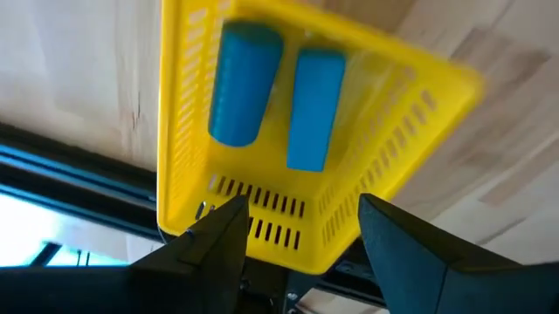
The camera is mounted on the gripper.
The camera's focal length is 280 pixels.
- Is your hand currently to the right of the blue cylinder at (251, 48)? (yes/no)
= yes
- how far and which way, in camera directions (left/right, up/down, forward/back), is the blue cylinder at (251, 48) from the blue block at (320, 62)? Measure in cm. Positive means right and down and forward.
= (-3.3, -0.3, -1.1)
